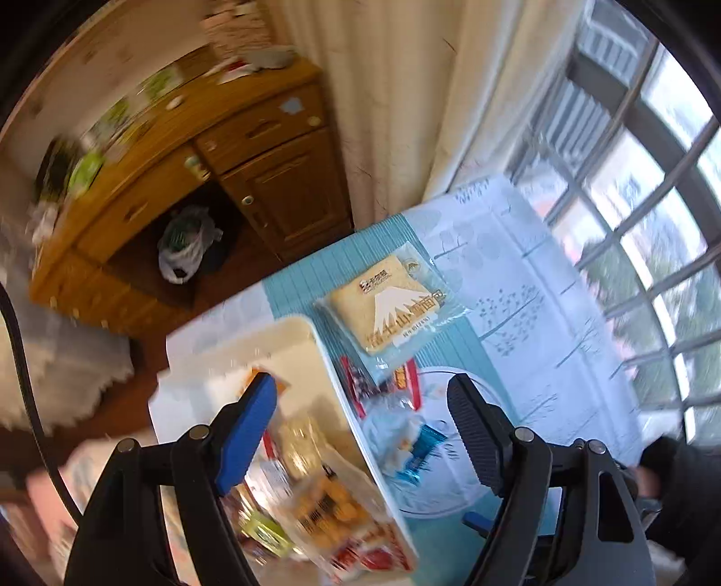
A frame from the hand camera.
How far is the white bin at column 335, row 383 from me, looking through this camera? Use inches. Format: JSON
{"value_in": 10.0}
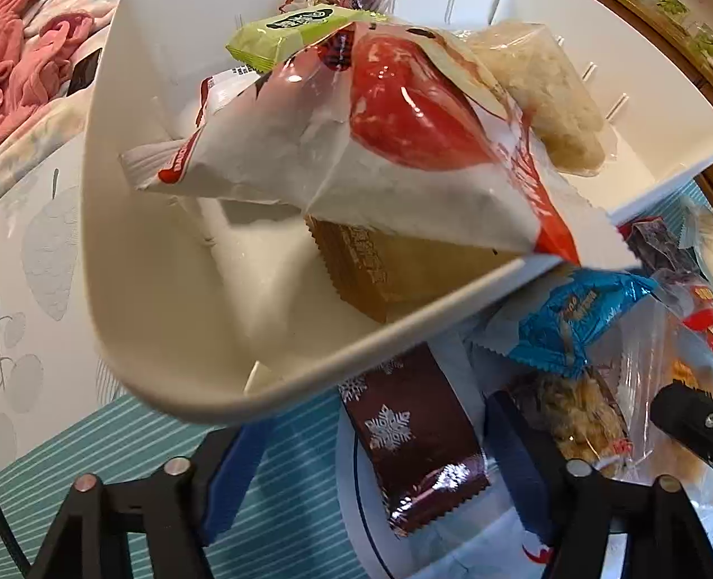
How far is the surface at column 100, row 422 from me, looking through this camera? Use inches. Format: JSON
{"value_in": 4.1}
